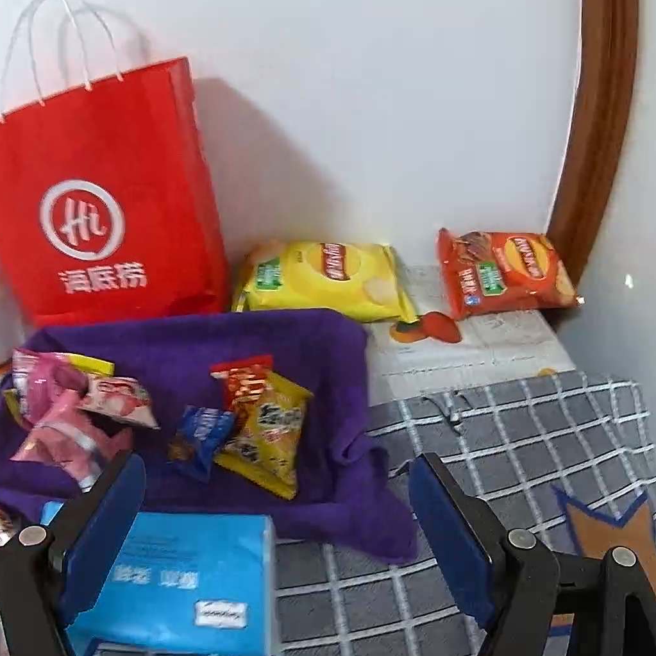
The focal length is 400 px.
Operator: The yellow packet at pixel <353, 281> is how far from the purple towel at pixel <345, 503>? Give it in metres. Number only.
Robot: 0.244
Operator: Estimate the physical length of the blue packet at pixel <203, 431> from the picture. Give it in metres. Number only.
Robot: 0.057
Operator: What is the true length of the yellow packet at pixel <353, 281>, not its size in pixels? Give it in metres. Number only.
Robot: 0.168
Operator: Distance of the blue packet at pixel <203, 431> from the lens? Give it in metres. Number only.
Robot: 0.301
